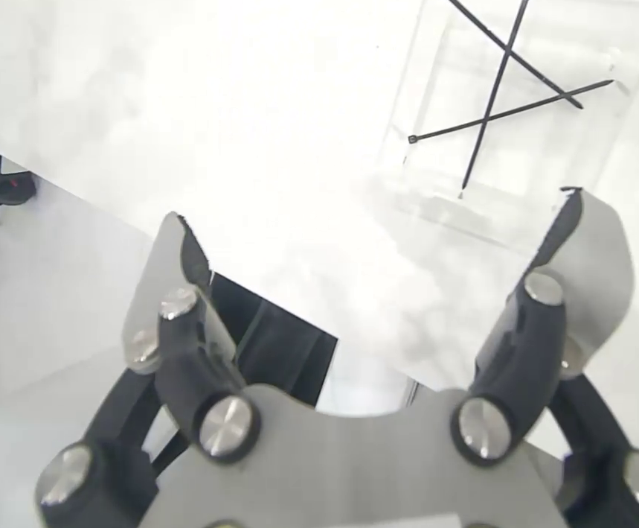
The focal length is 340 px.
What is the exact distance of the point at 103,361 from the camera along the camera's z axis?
471 millimetres

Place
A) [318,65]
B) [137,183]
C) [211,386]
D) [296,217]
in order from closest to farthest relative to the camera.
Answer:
[211,386]
[318,65]
[296,217]
[137,183]

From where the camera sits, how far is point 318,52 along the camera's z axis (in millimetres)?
200

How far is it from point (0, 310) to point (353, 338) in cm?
250.5

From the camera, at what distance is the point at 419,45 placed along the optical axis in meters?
0.164

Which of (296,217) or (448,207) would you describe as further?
(296,217)

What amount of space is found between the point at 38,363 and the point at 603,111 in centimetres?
260.7

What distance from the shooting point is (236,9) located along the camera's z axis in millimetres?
222

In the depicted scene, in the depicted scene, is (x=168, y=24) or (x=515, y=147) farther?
(x=168, y=24)

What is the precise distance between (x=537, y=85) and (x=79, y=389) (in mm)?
500

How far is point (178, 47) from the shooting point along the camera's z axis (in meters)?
0.259

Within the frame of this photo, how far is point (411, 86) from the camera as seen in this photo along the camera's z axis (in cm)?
17.4

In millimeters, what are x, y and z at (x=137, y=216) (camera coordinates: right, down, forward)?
(-163, -49, 341)

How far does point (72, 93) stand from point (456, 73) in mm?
360

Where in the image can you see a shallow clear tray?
(585, 31)

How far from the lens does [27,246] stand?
1856 mm

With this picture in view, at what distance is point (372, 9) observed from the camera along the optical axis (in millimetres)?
172

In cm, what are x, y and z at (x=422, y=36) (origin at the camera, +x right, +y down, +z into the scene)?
(5.8, -13.0, 16.1)
